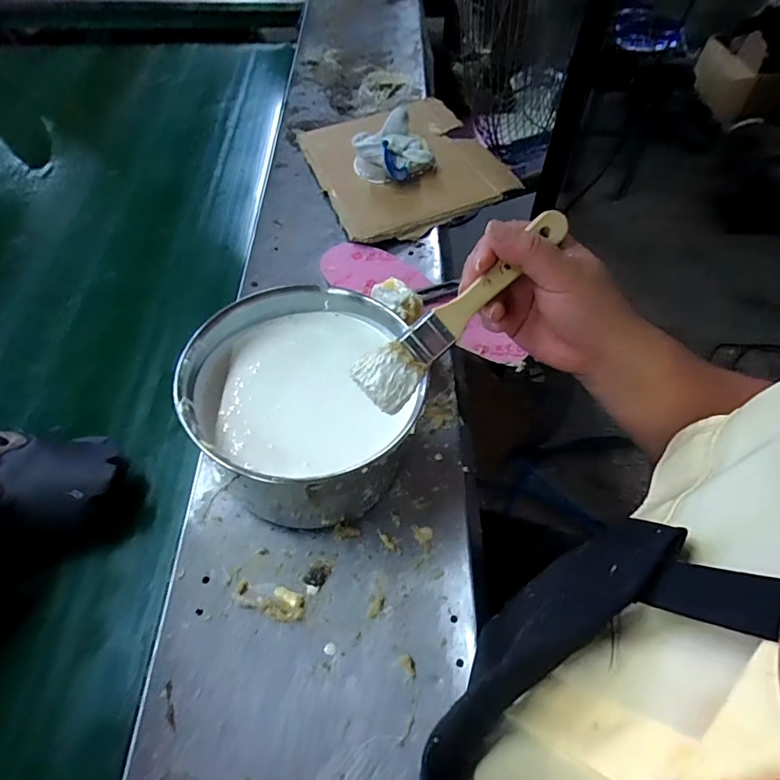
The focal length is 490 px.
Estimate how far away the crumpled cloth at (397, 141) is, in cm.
64.3
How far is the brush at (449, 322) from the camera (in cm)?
29.1
